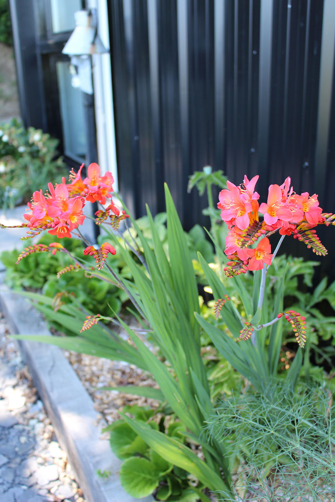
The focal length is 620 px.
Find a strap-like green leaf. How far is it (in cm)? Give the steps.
Position in the image: (180, 263)
Edge pixels: (166, 183), (197, 337)
Size in the image = √((197 − 166)² + (337 − 183)²) = 157 px
Physical size ≈ 35.0 cm
Distance from the camera = focal length × physical size / size in the image = 620 × 35.0 / 157 = 138.2 cm
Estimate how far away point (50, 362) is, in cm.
184.0
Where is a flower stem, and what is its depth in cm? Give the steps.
Position in the image: (262, 293)
Edge pixels: (254, 346), (281, 236)
Size in the image = √((281 − 254)² + (346 − 236)²) = 113 px
Physical size ≈ 21.5 cm
Distance from the camera = focal length × physical size / size in the image = 620 × 21.5 / 113 = 118.0 cm
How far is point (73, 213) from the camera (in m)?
1.15
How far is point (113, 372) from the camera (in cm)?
183.7
